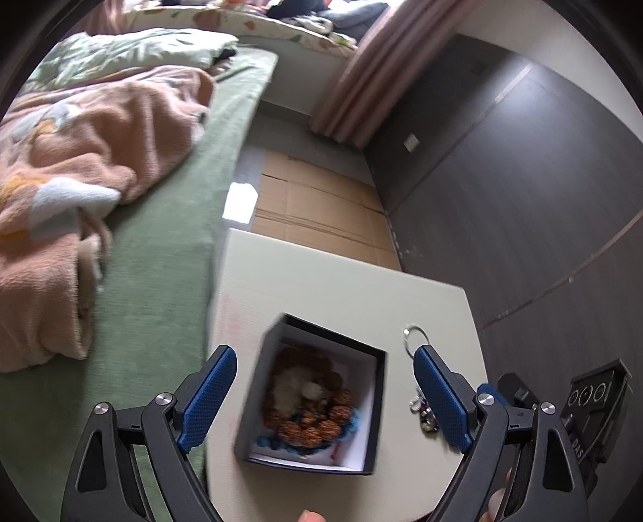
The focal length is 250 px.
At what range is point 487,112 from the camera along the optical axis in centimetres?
68.9

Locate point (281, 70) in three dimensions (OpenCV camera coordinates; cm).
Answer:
(-24.6, -123.0, 105.6)

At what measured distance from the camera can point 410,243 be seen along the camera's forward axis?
3.535 feet

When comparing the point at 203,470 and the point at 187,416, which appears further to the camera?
the point at 203,470

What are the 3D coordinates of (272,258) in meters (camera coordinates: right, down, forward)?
(-0.058, -0.023, 0.276)

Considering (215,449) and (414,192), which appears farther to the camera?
(414,192)

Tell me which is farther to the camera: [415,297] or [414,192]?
[414,192]

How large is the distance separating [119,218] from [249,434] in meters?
0.255

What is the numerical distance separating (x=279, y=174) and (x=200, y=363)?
1.043 m

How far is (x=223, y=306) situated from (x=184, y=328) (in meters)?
0.044

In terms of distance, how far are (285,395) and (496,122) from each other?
1.128 m

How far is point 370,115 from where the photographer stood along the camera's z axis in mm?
1277

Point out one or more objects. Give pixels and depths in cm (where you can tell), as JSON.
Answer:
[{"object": "silver ring", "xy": [416, 337]}, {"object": "brown bead bracelet", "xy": [312, 426]}, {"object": "black open box", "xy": [316, 396], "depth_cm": 19.6}, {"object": "peach blanket", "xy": [59, 192]}, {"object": "dark wall panel", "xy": [523, 181], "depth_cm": 58.4}, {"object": "white table", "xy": [322, 281], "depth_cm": 29.5}]

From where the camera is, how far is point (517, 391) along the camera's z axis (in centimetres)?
12.4

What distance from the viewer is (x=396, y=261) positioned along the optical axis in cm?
111.5

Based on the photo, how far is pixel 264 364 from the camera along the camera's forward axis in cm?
16.9

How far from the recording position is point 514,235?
0.617 meters

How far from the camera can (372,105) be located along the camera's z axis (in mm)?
1219
